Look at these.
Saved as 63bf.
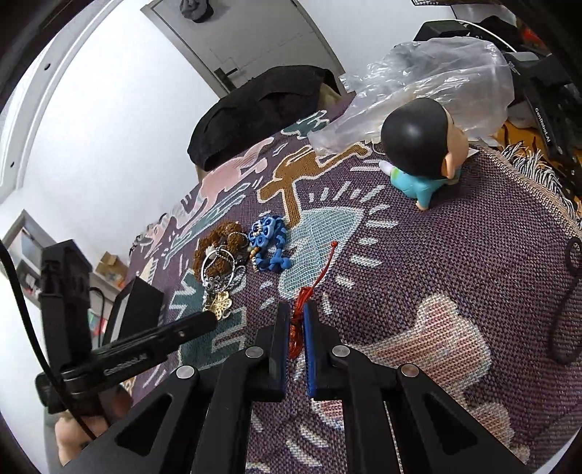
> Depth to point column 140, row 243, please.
57.0 centimeters.
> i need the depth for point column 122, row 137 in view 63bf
I'd estimate 123.4 centimeters.
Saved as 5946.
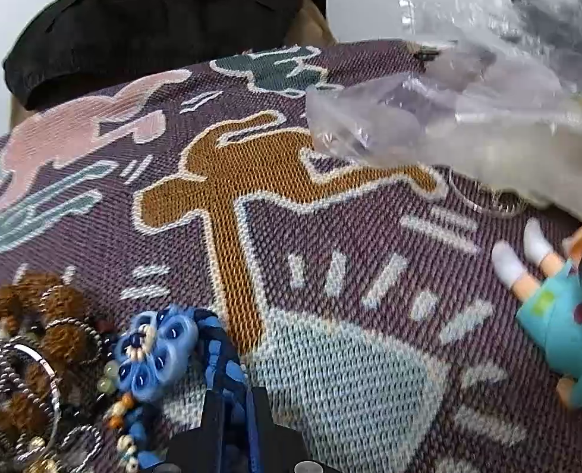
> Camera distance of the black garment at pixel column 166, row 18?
The depth is 42.8 centimeters.
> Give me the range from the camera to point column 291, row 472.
Roughly 7.0 centimeters from the viewpoint.
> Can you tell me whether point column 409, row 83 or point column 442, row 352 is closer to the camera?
Point column 442, row 352.
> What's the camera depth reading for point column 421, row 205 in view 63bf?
16.2 centimeters from the camera.
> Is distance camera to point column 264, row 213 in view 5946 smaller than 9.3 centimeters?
no
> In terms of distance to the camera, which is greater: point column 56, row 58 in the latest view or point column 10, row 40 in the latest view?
Point column 10, row 40 in the latest view is the more distant one.
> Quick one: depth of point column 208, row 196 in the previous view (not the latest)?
Point column 208, row 196 in the previous view (not the latest) sits about 46.7 centimeters away.
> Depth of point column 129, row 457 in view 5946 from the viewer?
Maybe 9.6 centimeters.
